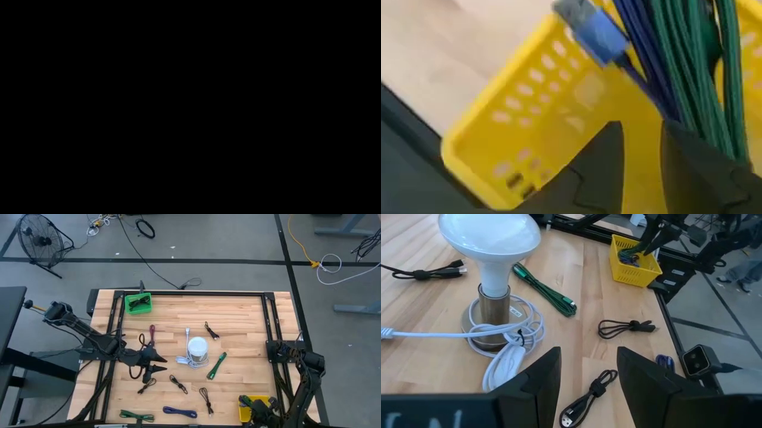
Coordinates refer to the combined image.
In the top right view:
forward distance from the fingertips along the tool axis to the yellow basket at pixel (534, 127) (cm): 5.3
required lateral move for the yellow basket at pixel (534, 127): left
